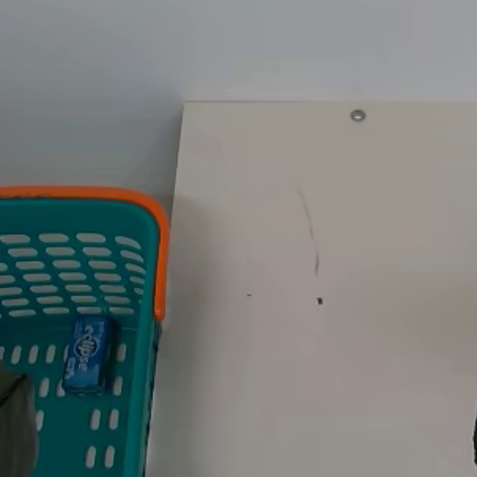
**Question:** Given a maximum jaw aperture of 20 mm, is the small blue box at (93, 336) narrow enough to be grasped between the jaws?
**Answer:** no

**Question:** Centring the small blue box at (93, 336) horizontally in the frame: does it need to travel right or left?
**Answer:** right

